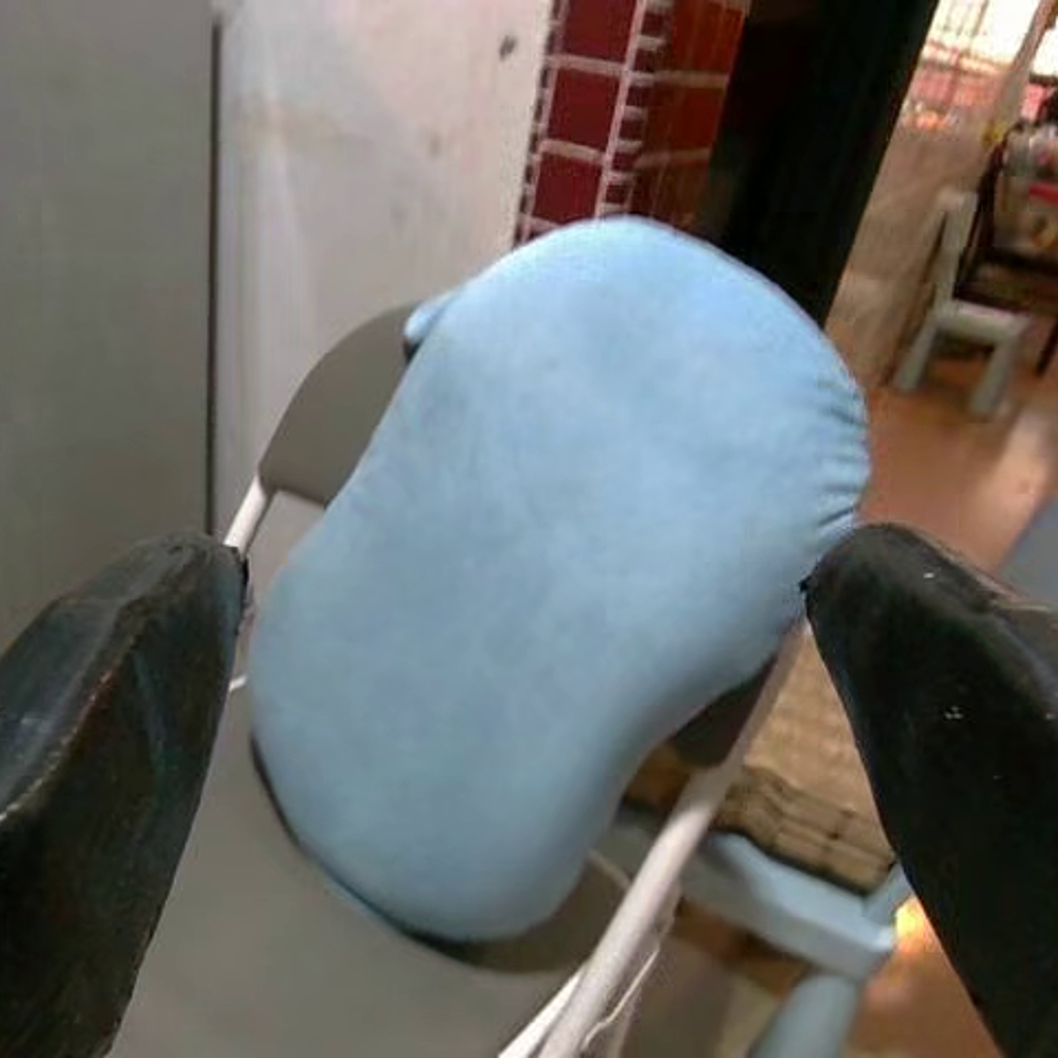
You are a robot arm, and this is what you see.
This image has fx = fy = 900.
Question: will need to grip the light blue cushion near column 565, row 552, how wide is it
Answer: About 28.7 cm

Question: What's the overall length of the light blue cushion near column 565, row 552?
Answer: About 43.7 cm

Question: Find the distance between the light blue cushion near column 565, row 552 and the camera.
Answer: About 49.2 cm

